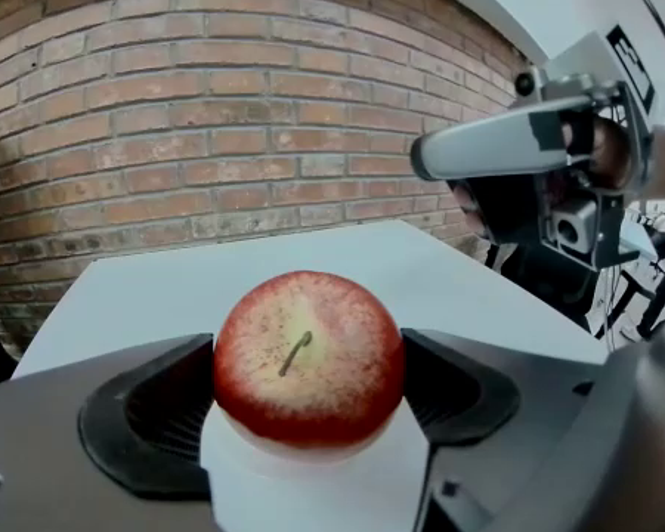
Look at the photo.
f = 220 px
How far is the apple at (x=308, y=359) from me, looking through this camera?
(a) 123 mm
(b) 34 mm
(c) 65 mm
(d) 235 mm
c
In this picture, how far from the camera is point (x=348, y=110)?
(a) 197 mm
(b) 1941 mm
(c) 422 mm
(d) 905 mm
c
I need to know which of point (x=501, y=285) and the brick wall at (x=210, y=93) is farther from the camera.
(a) point (x=501, y=285)
(b) the brick wall at (x=210, y=93)
a
I need to know if point (x=442, y=90) is closer than 1000 mm to the camera.
(a) No
(b) Yes
b
Need to know the nearer one: point (x=269, y=198) or point (x=494, y=293).
(a) point (x=269, y=198)
(b) point (x=494, y=293)
b
Tell me the distance from the camera to point (x=284, y=195).
(a) 295 mm
(b) 463 mm
b
Work out how far point (x=503, y=254) is from the camera's viewpoint.
(a) 1057 mm
(b) 2043 mm
a
